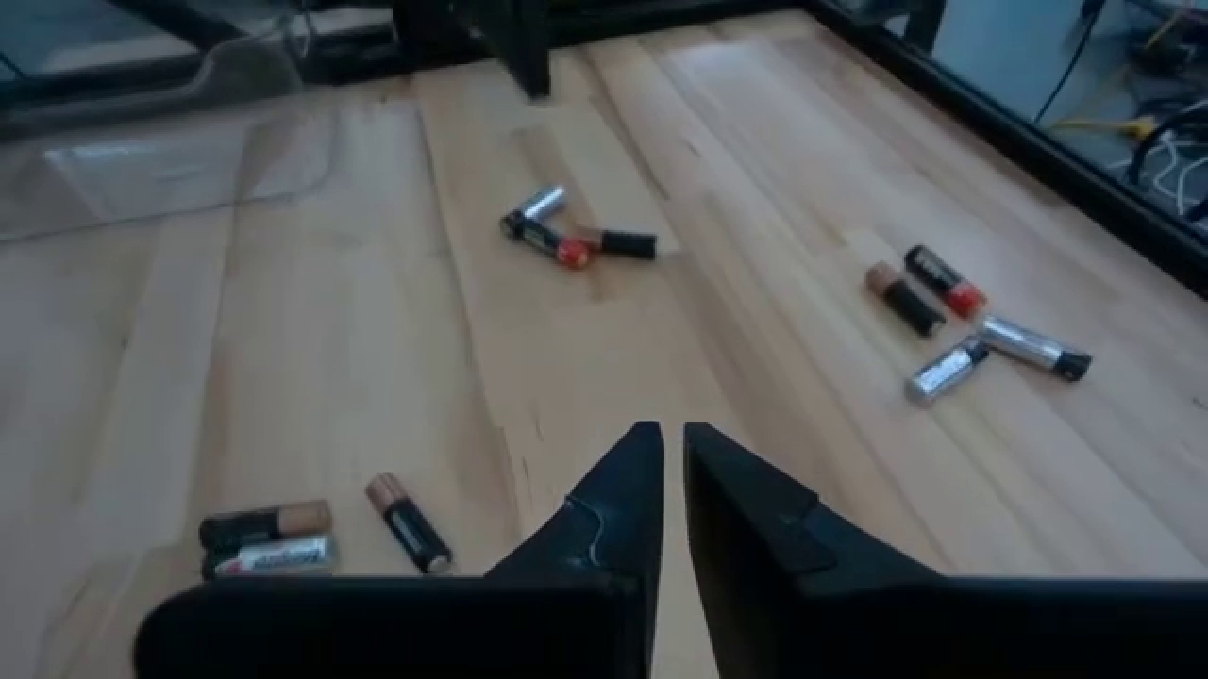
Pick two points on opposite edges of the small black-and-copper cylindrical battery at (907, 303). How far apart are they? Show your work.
Real span: about 5.0 cm
Edges: (871, 268), (936, 331)
Apparent span = sqrt((936 - 871)^2 + (331 - 268)^2) = 91 px
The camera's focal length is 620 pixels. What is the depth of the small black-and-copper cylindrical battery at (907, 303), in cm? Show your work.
Depth = focal length * real span / apparent span = 620 * 5.0 / 91 = 34.1 cm
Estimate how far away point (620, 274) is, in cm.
36.1
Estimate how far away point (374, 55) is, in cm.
53.1
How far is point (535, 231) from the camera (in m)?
0.37
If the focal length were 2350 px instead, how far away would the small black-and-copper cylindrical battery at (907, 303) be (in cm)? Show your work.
Depth = focal length * real span / apparent span = 2350 * 5.0 / 91 = 129.1 cm
